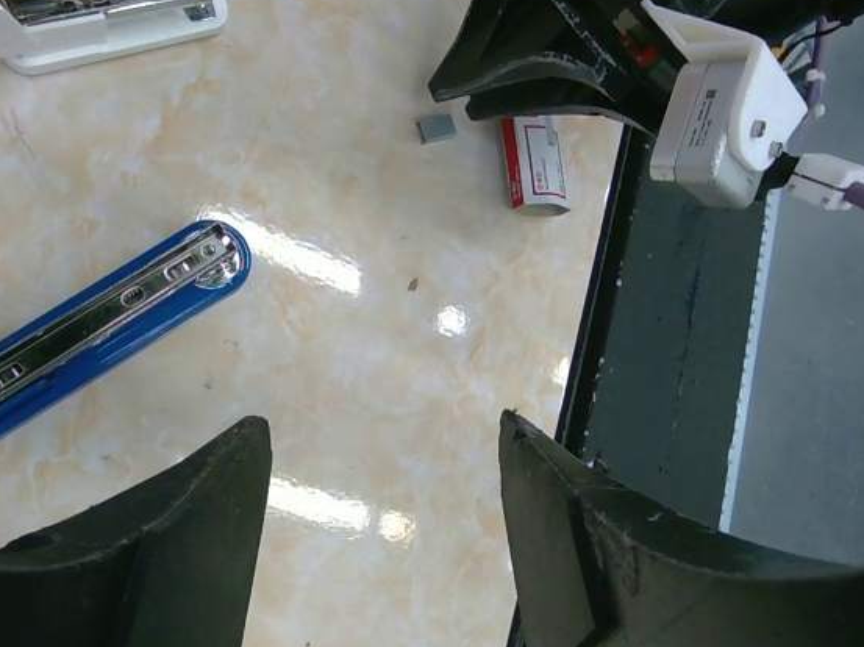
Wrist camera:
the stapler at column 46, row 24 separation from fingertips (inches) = 9.1
